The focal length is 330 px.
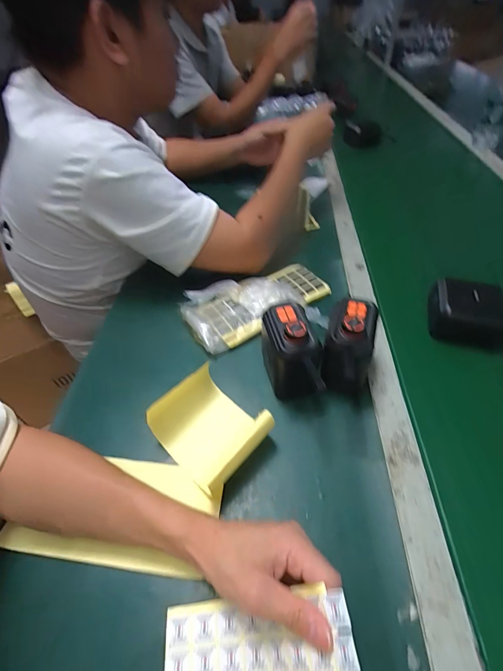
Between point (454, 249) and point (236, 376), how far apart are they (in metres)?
0.736

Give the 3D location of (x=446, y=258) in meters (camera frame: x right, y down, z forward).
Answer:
(0.535, -0.210, 0.896)

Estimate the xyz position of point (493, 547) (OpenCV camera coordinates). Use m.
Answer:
(0.335, 0.292, 0.451)

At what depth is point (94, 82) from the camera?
22.22 inches

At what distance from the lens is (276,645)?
0.246 m

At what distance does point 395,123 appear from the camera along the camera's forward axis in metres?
1.065

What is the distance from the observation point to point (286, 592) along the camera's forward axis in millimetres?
232

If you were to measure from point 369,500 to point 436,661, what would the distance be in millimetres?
118

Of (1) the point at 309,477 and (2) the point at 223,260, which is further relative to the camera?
(2) the point at 223,260

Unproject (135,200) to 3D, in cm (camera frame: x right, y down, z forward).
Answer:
(-15.9, -18.5, 44.8)

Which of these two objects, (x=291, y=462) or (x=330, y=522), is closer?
(x=330, y=522)

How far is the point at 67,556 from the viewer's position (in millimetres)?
305

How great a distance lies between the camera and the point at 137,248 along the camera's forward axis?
19.34 inches

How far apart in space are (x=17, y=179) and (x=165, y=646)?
586mm

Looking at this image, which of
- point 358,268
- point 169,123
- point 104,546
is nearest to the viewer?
point 104,546

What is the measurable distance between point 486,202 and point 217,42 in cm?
85.5

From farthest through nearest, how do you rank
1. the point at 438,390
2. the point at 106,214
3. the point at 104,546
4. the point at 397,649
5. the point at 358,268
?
the point at 358,268
the point at 438,390
the point at 106,214
the point at 104,546
the point at 397,649

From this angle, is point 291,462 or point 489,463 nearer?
point 291,462

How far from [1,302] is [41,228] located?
0.597 m

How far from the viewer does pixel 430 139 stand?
105.6 cm

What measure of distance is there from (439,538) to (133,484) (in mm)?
290

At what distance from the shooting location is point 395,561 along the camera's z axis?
0.967 ft

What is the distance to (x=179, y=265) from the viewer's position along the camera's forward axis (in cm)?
52.1
